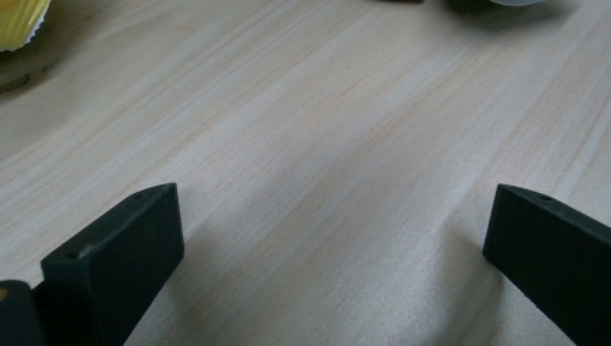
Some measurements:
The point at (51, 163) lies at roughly one hundred eight millimetres from the camera.
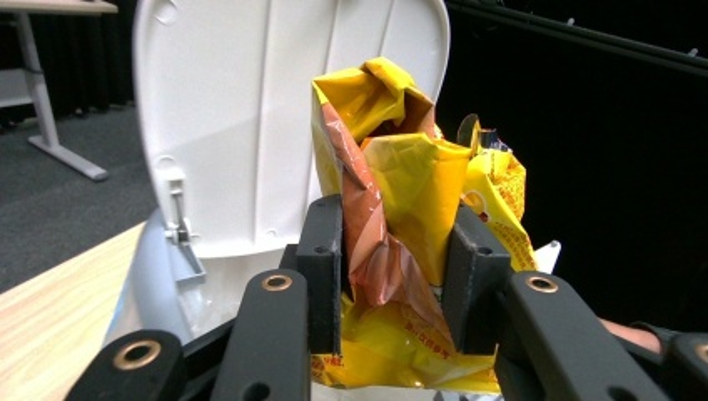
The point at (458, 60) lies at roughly one thousand one hundred forty-three millimetres from the camera.
